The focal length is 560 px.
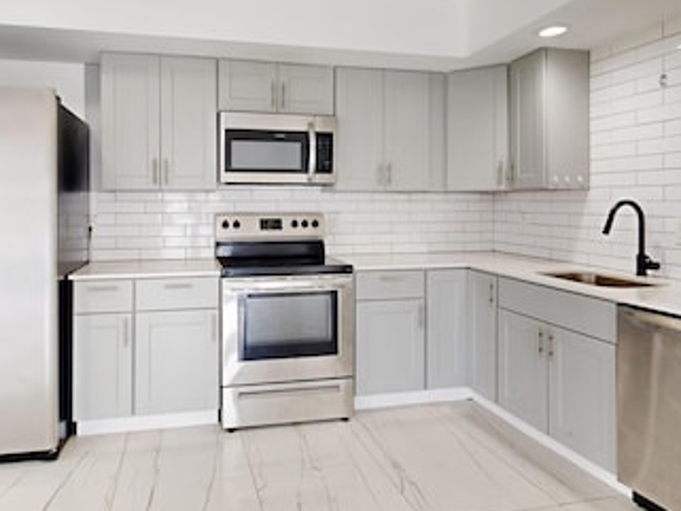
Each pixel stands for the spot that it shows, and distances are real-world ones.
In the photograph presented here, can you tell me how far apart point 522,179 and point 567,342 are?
3.91 ft

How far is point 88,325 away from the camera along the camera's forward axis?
285cm

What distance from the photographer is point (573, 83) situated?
11.3 feet

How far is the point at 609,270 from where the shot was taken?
10.9ft

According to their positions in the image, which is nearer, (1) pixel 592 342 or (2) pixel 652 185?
(1) pixel 592 342

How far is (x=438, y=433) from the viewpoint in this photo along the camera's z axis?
123 inches

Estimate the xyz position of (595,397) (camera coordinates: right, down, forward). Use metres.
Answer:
(1.11, 0.63, 2.61)

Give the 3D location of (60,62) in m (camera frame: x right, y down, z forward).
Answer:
(-1.75, -1.20, 3.31)

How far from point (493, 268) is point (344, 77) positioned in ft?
4.96

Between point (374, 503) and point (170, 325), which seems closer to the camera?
point (374, 503)

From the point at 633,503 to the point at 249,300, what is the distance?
78.3 inches

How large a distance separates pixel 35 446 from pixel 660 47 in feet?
12.1

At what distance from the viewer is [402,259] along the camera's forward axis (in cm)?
373

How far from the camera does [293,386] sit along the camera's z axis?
3166mm

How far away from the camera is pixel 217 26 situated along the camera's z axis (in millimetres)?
2944

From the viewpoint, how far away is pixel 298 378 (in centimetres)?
317

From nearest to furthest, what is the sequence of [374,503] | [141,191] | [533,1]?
[374,503] < [533,1] < [141,191]

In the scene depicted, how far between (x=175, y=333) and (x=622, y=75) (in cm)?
286

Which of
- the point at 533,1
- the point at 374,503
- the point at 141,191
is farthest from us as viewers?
the point at 141,191

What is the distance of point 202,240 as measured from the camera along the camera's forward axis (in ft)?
11.9

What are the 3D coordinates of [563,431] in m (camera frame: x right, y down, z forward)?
(1.05, 0.84, 2.80)

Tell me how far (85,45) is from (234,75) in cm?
85
